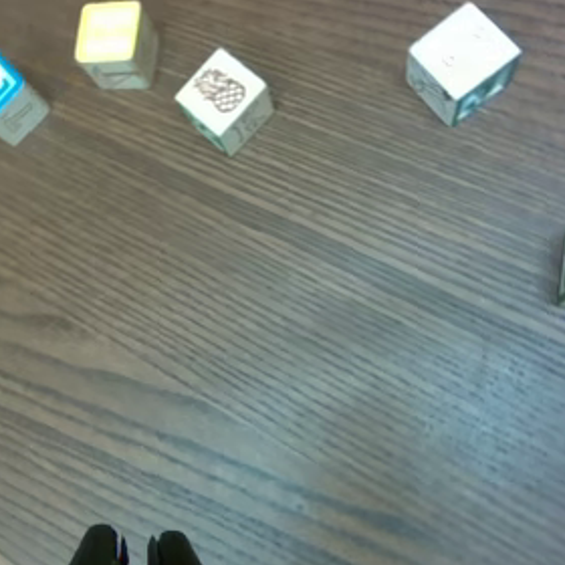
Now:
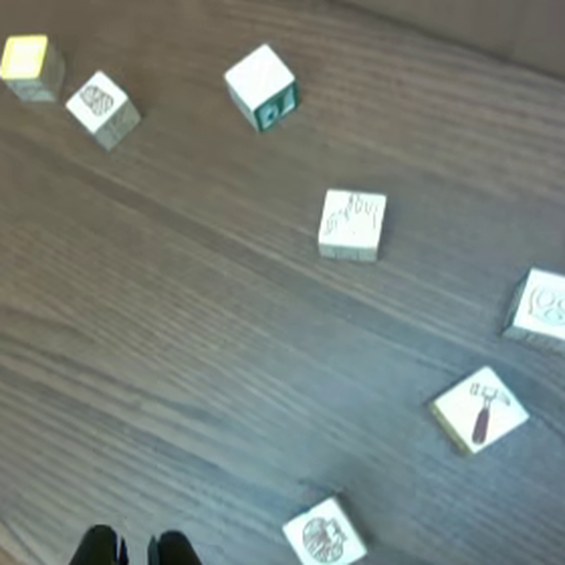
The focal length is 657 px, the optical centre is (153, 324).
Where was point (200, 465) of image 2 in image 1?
out of view
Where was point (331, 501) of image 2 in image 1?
out of view
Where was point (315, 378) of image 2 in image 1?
[559, 476]
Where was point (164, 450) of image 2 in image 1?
out of view
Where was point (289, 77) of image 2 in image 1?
[512, 50]
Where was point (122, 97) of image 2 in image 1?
[257, 85]
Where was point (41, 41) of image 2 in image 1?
[131, 9]
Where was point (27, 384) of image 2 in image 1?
[139, 476]
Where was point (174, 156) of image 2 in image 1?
[324, 161]
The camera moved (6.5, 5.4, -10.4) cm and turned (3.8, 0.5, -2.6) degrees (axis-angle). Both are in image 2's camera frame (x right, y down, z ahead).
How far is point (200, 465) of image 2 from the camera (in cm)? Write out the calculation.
Same point in image 1: out of view, so can't triangulate
Depth ≈ 36.5 cm
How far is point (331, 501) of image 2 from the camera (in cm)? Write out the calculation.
Same point in image 1: out of view, so can't triangulate
Depth ≈ 31.3 cm
